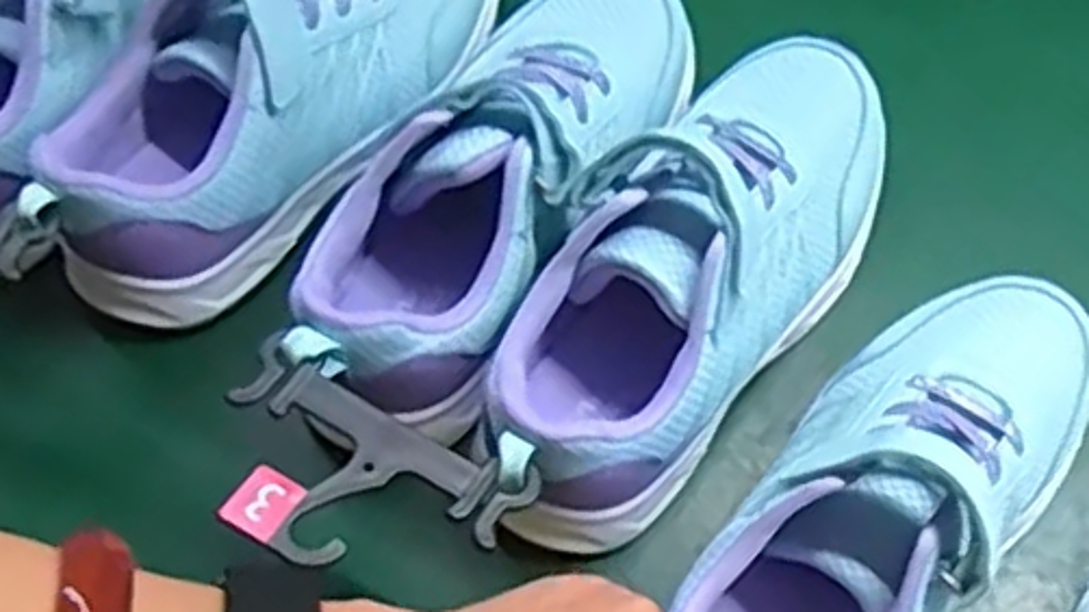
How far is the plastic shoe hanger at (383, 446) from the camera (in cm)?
39.2
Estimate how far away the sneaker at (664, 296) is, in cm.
46.7
